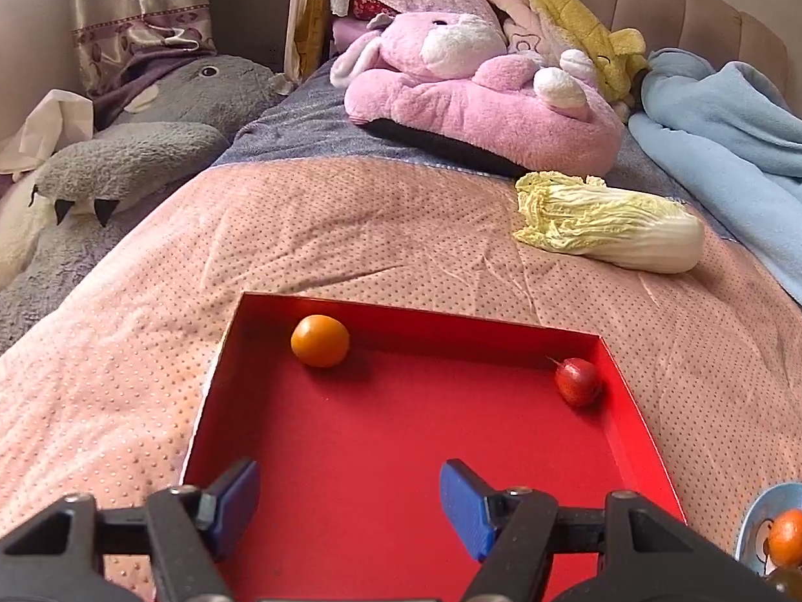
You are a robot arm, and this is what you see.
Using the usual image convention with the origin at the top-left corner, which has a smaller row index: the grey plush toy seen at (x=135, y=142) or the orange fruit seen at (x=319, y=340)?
the grey plush toy
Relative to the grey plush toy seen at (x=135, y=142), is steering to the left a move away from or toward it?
toward
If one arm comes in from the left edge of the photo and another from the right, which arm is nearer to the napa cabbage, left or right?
right
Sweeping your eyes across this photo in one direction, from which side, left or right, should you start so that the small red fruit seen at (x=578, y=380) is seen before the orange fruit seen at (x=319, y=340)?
right
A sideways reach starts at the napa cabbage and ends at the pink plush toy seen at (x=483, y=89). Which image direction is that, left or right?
left
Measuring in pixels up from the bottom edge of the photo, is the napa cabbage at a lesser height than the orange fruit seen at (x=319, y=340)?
no
